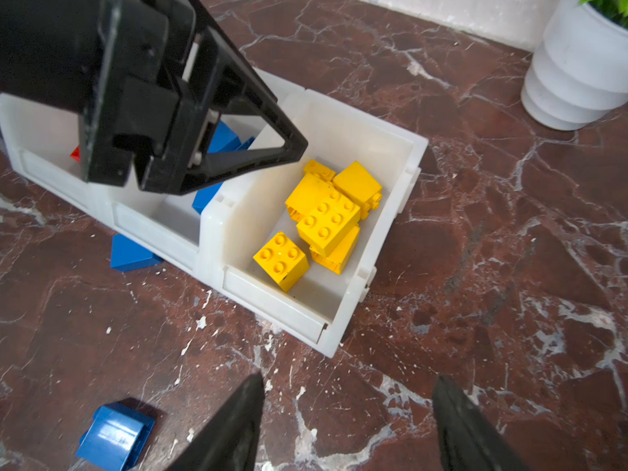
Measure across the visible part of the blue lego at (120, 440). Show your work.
Physical span ≈ 4.2 cm
Edges: (90, 426), (142, 450)
Apparent span = sqrt((142 - 90)^2 + (450 - 426)^2) = 57 px
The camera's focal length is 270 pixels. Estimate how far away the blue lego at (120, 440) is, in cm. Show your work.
Distance = focal length * physical span / apparent span = 270 * 4.2 / 57 = 19.9 cm
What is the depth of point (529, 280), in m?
0.269
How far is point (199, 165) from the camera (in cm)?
13.0
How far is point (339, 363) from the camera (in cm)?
24.0
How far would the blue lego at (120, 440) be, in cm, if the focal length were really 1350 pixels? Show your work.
Distance = focal length * physical span / apparent span = 1350 * 4.2 / 57 = 99.5 cm
